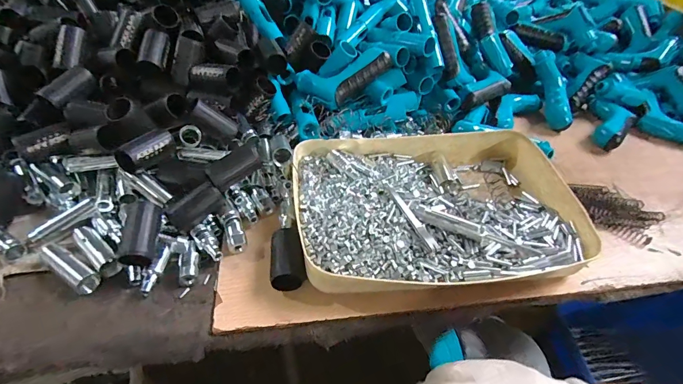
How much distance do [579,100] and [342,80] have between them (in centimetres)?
44.2

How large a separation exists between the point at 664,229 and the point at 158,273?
0.621 metres

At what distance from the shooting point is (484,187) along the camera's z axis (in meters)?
0.508

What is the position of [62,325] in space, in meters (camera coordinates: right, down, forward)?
(-0.267, 0.127, 0.350)

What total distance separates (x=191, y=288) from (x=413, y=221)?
25.1 centimetres

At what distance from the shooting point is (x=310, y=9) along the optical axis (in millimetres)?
629

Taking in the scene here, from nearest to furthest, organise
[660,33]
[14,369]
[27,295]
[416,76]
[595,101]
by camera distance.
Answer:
1. [14,369]
2. [27,295]
3. [416,76]
4. [595,101]
5. [660,33]

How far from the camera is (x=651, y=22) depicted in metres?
0.775

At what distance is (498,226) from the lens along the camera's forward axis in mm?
436

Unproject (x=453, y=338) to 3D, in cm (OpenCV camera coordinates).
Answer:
(8.7, 11.4, 28.4)

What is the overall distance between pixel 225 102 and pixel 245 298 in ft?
0.827

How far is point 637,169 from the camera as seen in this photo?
0.580 metres

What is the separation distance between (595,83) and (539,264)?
441mm

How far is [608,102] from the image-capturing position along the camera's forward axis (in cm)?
64.6

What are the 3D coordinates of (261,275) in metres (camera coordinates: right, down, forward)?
(-0.087, 0.090, 0.399)

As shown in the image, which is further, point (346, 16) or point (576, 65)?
point (576, 65)

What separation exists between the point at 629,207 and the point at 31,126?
778 mm

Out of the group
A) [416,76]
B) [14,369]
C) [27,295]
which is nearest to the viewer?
[14,369]

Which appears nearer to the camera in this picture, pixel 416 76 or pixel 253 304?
pixel 253 304

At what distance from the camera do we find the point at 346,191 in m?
0.473

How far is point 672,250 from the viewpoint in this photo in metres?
0.456

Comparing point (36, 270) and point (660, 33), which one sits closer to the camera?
point (36, 270)

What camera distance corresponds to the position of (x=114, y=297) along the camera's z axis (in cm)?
37.4
